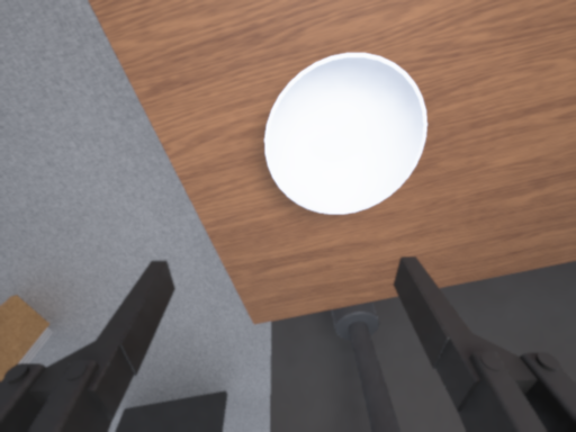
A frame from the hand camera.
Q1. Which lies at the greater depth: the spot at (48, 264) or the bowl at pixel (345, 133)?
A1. That would be the spot at (48, 264).

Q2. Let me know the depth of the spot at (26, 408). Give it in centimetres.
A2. Maybe 6.8 cm.

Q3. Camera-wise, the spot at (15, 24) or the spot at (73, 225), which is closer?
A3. The nearer one is the spot at (15, 24).

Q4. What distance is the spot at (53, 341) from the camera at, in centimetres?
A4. The spot at (53, 341) sits about 167.2 cm away.

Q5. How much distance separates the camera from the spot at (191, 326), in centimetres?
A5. Looks like 165.0 cm.

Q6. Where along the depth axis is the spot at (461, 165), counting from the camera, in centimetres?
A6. Maybe 39.8 cm.

